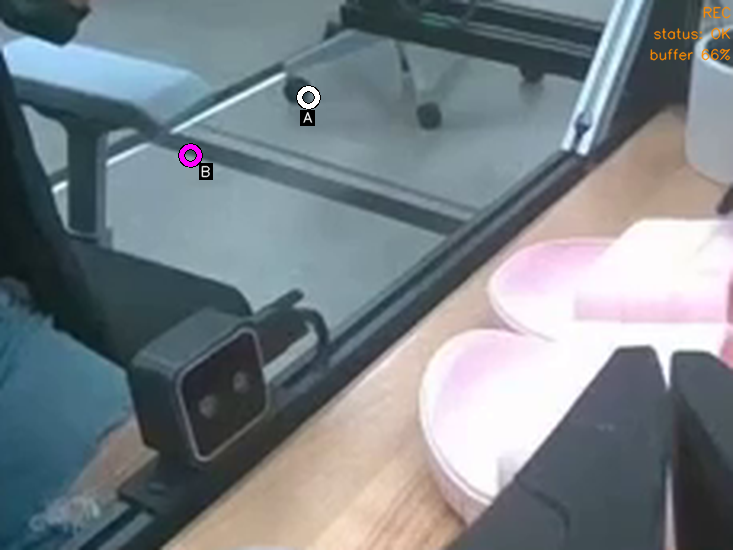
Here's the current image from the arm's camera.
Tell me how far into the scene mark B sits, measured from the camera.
around 2.65 m
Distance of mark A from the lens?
around 2.88 m
